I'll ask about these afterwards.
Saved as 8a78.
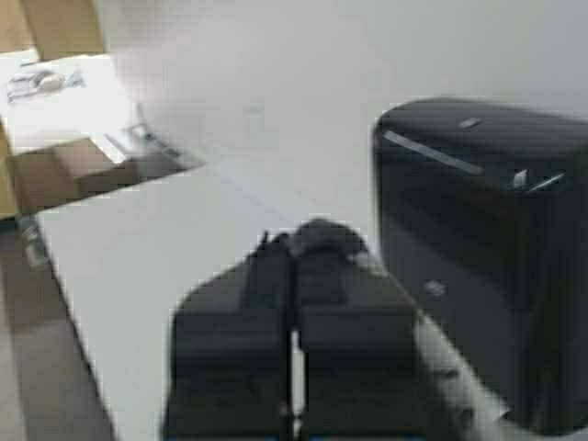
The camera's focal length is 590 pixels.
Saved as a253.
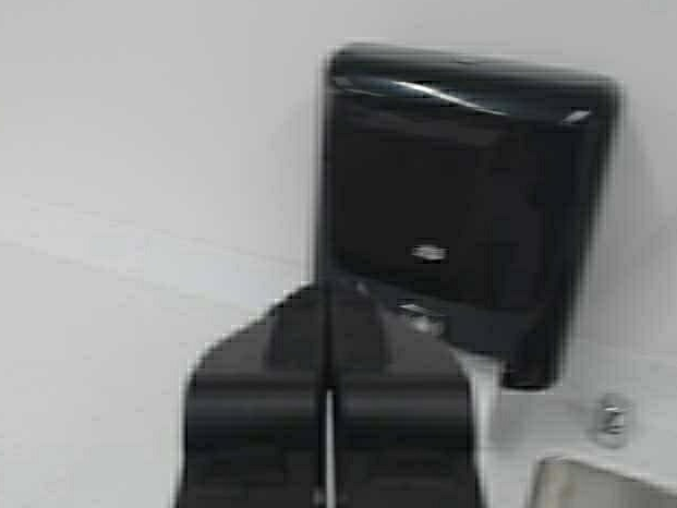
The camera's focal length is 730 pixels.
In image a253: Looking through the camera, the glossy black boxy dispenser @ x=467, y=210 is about 711 mm away.
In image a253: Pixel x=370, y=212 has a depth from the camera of 751 mm.
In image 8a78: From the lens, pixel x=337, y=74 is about 980 mm away.
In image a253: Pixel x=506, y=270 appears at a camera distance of 719 mm.
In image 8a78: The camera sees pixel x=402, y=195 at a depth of 635 mm.
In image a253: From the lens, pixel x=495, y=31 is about 801 mm away.
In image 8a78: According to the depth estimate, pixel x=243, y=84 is 1335 mm from the camera.
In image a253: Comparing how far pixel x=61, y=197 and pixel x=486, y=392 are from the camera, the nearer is pixel x=486, y=392.
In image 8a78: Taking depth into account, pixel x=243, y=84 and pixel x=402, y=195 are 794 mm apart.
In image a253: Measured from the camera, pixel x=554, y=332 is 744 mm away.
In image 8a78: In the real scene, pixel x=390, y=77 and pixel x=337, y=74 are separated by 145 mm, point to point.
